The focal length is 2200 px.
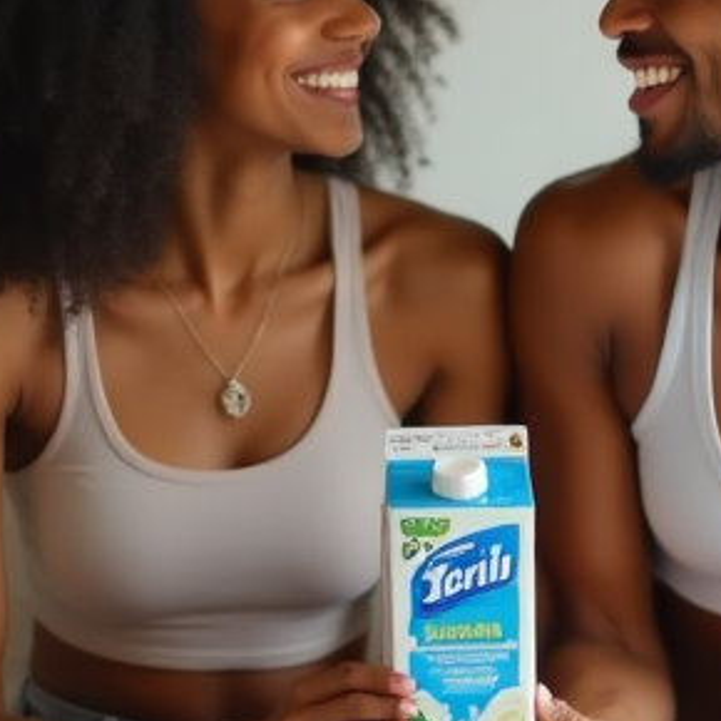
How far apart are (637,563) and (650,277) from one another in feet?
0.72

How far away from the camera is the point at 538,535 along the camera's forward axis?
1720 mm

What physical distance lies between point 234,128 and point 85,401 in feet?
0.79

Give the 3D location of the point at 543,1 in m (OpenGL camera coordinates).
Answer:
(0.19, 0.37, -2.25)

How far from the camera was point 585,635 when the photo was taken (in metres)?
1.66

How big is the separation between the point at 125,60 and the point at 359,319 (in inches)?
10.6

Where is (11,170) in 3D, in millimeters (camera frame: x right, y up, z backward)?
(-265, 145, -1693)

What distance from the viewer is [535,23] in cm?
225

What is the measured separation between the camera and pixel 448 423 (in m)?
1.73

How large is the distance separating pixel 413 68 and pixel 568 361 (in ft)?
1.13

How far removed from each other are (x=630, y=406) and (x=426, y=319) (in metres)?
0.18

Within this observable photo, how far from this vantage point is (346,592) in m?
1.72

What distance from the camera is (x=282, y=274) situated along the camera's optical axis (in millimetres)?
1769

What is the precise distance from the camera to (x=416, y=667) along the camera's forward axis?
1.35m

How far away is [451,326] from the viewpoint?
1.73 meters

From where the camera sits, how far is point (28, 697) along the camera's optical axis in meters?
1.80

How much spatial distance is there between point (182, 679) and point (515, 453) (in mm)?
459

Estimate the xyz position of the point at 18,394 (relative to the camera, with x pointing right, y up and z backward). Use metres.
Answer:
(-0.26, -0.03, -1.71)
